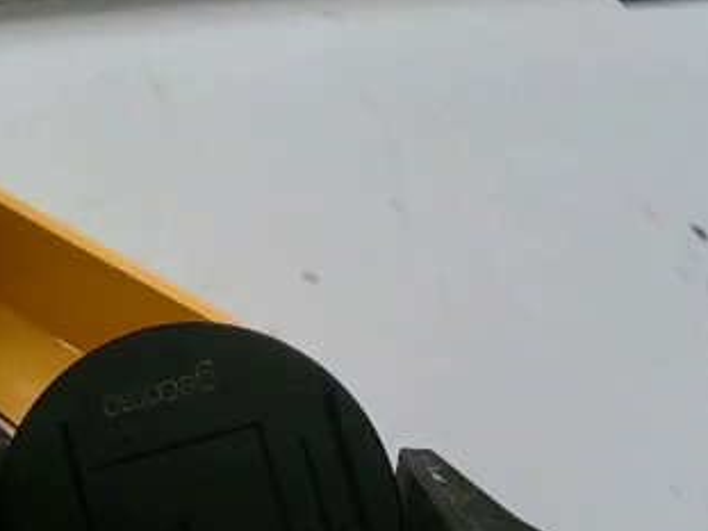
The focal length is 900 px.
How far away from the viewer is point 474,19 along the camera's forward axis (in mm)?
634

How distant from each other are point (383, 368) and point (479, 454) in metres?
0.065

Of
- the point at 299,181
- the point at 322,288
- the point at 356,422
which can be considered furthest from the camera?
the point at 299,181

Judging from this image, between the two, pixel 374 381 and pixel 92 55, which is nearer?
pixel 374 381

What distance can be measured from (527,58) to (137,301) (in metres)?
0.412

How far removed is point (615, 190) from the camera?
0.570 meters

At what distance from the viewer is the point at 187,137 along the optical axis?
20.86 inches

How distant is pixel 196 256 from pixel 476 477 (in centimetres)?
18.7

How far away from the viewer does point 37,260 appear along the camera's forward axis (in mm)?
291

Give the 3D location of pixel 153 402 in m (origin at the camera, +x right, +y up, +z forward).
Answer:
(-0.030, -0.020, 0.128)

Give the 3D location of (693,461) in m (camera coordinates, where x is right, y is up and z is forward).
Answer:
(0.173, -0.101, 0.475)

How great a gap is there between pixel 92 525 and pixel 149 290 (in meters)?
0.154

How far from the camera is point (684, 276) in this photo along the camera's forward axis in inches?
21.35

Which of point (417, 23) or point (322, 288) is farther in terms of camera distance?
point (417, 23)

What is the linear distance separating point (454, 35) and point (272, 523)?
53.6cm

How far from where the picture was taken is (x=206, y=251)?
48.8 cm

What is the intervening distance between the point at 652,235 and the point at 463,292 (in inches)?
5.03

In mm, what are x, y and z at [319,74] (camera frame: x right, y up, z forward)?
(-23, 119, 579)

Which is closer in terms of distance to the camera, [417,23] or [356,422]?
[356,422]

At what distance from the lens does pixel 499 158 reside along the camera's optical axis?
56.7 centimetres

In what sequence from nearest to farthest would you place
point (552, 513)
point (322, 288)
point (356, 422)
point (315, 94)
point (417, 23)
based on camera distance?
point (356, 422), point (552, 513), point (322, 288), point (315, 94), point (417, 23)

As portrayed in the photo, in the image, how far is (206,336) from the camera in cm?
13.1

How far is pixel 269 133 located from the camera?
1.784 ft
